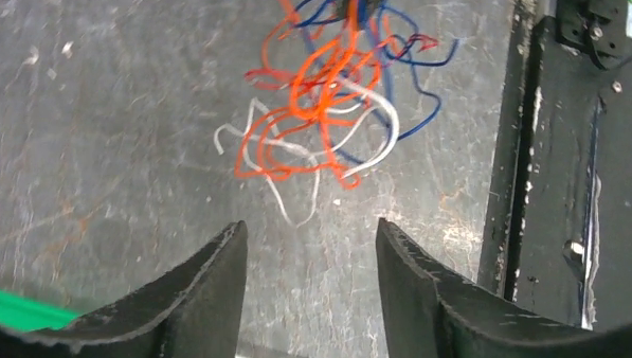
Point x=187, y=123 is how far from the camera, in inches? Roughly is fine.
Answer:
Point x=187, y=123 sits about 14 in away.
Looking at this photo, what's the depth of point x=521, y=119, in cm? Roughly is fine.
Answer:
Maybe 41 cm.
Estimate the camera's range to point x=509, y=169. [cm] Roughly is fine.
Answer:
It's roughly 39 cm from the lens.
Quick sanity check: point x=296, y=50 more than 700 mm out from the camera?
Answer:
no
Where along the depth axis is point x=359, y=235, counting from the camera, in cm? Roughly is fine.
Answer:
The depth is 35 cm.
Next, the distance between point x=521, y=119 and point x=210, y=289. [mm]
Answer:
383 mm or so.
